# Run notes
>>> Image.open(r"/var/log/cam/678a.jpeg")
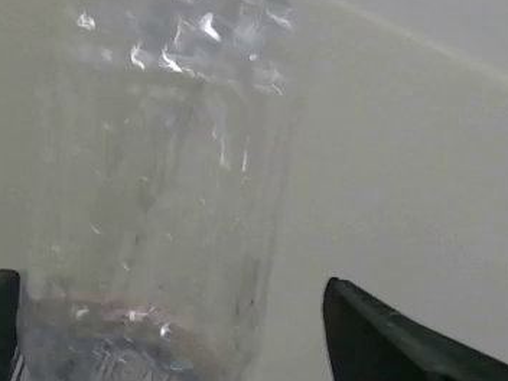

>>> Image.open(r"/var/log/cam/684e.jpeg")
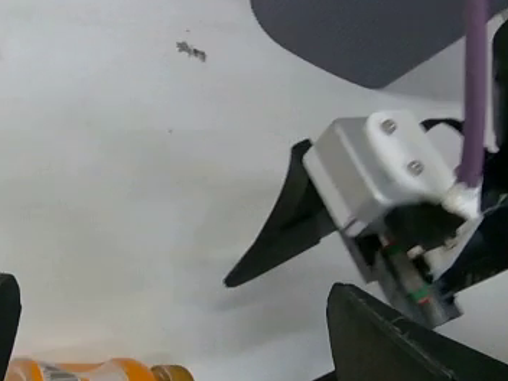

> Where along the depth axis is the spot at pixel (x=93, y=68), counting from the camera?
around 0.456 metres
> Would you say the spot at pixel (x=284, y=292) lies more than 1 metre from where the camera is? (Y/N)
N
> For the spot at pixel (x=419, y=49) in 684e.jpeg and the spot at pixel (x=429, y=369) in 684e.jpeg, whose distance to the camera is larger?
the spot at pixel (x=419, y=49) in 684e.jpeg
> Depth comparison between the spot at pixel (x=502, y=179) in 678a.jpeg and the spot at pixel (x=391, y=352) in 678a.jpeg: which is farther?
the spot at pixel (x=502, y=179) in 678a.jpeg
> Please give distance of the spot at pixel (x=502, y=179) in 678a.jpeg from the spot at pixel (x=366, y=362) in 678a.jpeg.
around 0.433 metres
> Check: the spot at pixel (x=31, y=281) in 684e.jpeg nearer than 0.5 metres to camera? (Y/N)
Y
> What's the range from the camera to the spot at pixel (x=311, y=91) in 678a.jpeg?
around 0.584 metres
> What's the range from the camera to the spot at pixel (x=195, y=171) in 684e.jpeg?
around 0.469 metres
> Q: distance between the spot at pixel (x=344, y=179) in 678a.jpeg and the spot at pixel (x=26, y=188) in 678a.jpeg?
around 0.302 metres
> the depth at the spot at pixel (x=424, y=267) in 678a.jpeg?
around 0.533 metres
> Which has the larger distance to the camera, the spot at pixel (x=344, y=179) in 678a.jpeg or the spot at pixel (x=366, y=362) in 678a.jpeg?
the spot at pixel (x=344, y=179) in 678a.jpeg
